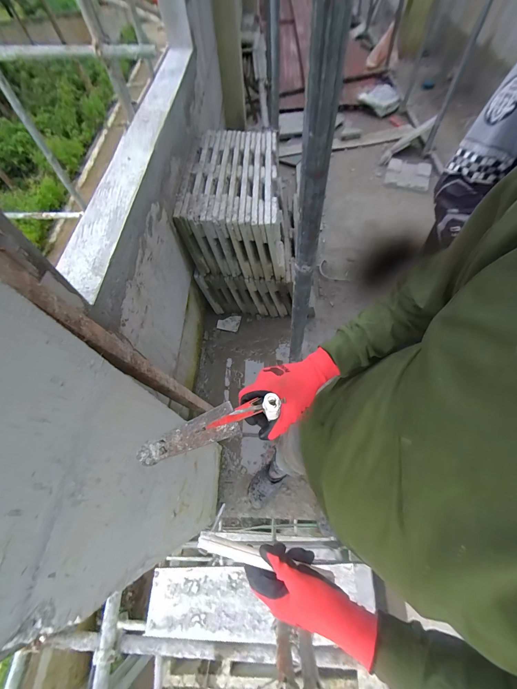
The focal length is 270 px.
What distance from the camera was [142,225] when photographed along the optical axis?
880mm

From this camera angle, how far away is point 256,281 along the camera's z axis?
1455 mm

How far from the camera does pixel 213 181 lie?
4.361ft

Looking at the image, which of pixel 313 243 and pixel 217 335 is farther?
pixel 217 335

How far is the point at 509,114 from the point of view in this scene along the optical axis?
47.6cm

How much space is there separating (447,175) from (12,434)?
2.855ft

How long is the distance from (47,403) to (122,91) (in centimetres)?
239.2

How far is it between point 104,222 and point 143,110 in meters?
0.76

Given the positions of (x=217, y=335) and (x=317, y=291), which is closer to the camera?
(x=217, y=335)

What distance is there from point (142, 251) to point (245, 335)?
88.3cm

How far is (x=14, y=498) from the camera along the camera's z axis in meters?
0.24

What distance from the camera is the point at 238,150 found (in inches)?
57.52

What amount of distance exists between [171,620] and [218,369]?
5.415 feet

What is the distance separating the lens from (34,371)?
260 millimetres

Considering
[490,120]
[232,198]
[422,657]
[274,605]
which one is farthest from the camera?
[232,198]

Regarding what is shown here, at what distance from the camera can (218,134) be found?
1.56 m

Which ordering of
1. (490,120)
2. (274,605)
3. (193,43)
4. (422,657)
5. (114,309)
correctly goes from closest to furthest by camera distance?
1. (422,657)
2. (274,605)
3. (490,120)
4. (114,309)
5. (193,43)

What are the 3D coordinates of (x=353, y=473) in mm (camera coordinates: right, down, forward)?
(112, 151, 313)

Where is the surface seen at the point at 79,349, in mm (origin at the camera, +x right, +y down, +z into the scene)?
(-217, 6, 321)

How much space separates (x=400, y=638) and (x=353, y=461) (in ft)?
0.69

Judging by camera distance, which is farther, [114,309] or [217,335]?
[217,335]

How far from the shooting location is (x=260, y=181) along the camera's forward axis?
1.33 metres

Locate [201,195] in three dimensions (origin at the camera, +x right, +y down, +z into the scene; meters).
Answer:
(-0.269, -0.700, 1.248)
